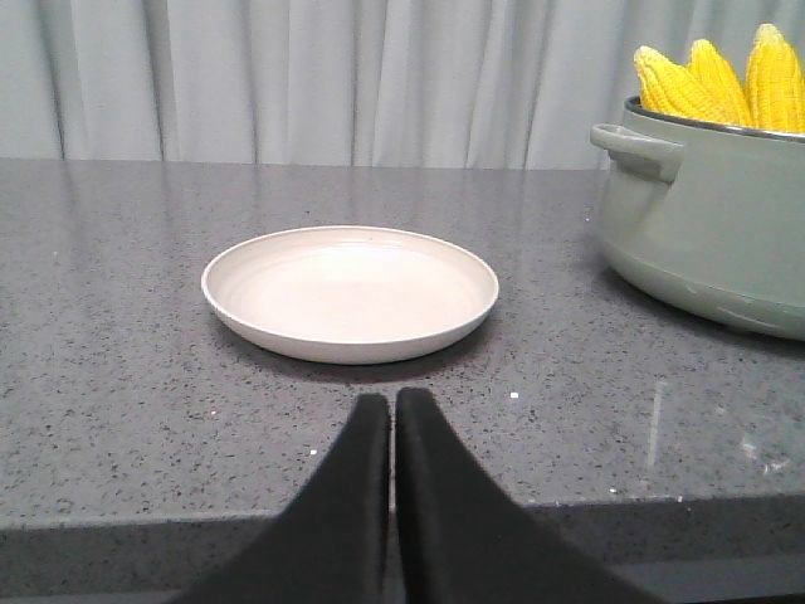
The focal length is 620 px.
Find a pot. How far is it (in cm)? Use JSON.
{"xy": [699, 225], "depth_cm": 40.0}
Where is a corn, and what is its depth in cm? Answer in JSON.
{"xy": [775, 87], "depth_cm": 50.7}
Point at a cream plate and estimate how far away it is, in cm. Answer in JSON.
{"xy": [325, 295], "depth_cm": 44.5}
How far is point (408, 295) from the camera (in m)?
0.452
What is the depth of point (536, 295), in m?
0.478
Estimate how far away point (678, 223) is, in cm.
41.1
